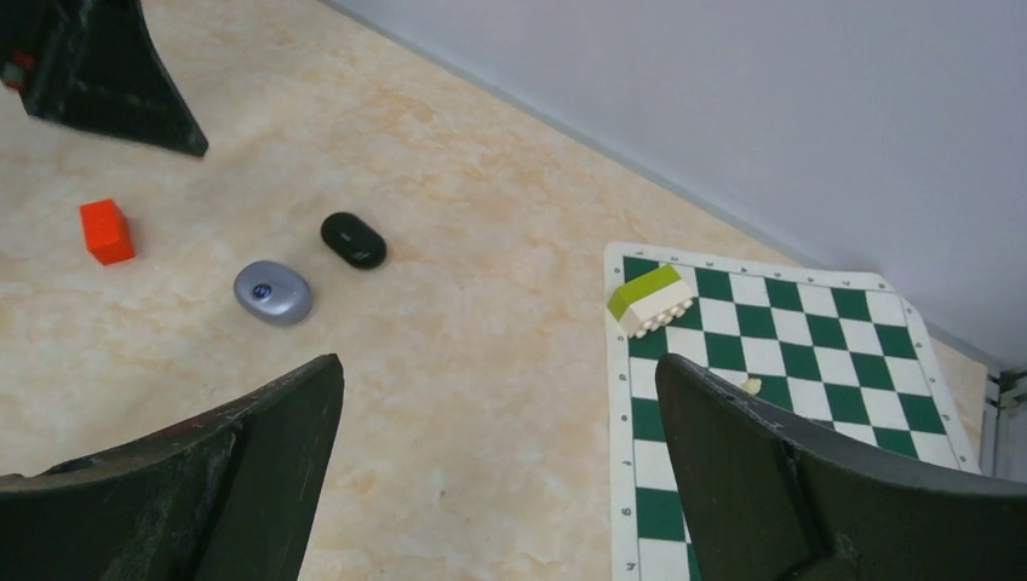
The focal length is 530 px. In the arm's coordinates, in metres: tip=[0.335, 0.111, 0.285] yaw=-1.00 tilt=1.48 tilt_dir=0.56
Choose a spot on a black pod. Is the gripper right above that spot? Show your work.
Black pod: at (351, 239)
Spot straight below the gripper: (444, 538)
Error right in the picture ≈ -0.101 m
Error up in the picture ≈ 0.236 m
Picture right, in the arm's axes = (cos(yaw), sin(yaw)) = (cos(-1.00), sin(-1.00)) = (0.540, -0.841)
Picture up, in the arm's axes = (-sin(yaw), cos(yaw)) = (0.841, 0.540)
Move = error right × picture right + error up × picture up = -0.101 × (0.540, -0.841) + 0.236 × (0.841, 0.540) = (0.144, 0.212) m
New position = tip + move = (0.335, 0.111) + (0.144, 0.212) = (0.479, 0.323) m
Distance to move = √(0.144² + 0.212²) = 0.256 m
Lined up (within 0.02 m)? 0.256 ≥ 0.02, so no
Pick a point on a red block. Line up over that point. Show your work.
Red block: at (104, 224)
Spot straight below the gripper: (444, 538)
Error right in the picture ≈ -0.302 m
Error up in the picture ≈ 0.226 m
Picture right, in the arm's axes = (cos(yaw), sin(yaw)) = (cos(-1.00), sin(-1.00)) = (0.540, -0.841)
Picture up, in the arm's axes = (-sin(yaw), cos(yaw)) = (0.841, 0.540)
Move = error right × picture right + error up × picture up = -0.302 × (0.540, -0.841) + 0.226 × (0.841, 0.540) = (0.027, 0.376) m
New position = tip + move = (0.335, 0.111) + (0.027, 0.376) = (0.362, 0.487) m
Distance to move = √(0.027² + 0.376²) = 0.377 m
Lined up before the move (within 0.02 m)? 0.377 ≥ 0.02, so no
